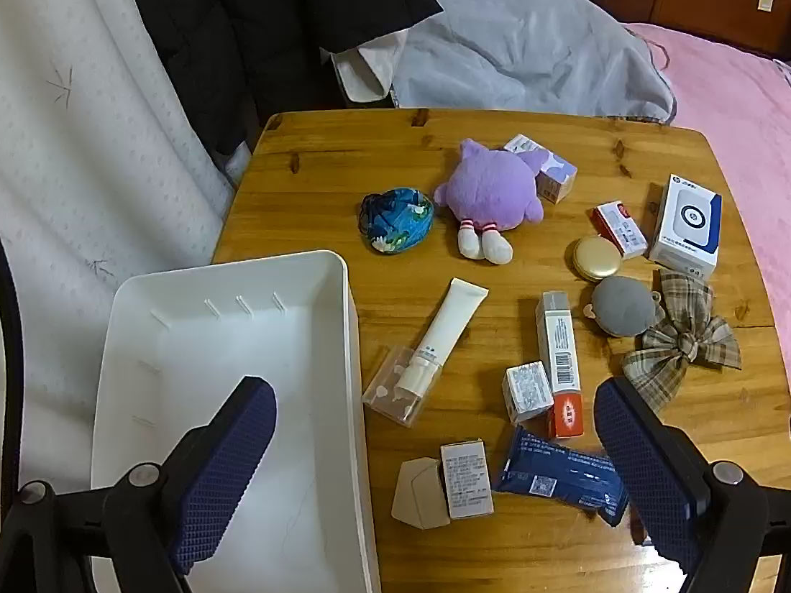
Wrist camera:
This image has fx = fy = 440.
(1) Does moving the dark blue packet at (562, 476) to the image centre require decreasing its x-coordinate?
Solution: yes
(2) If the image were flipped only top to bottom, which side of the plaid bow at (681, 346) would the white tube at (447, 336) be on, right or left?
Solution: left
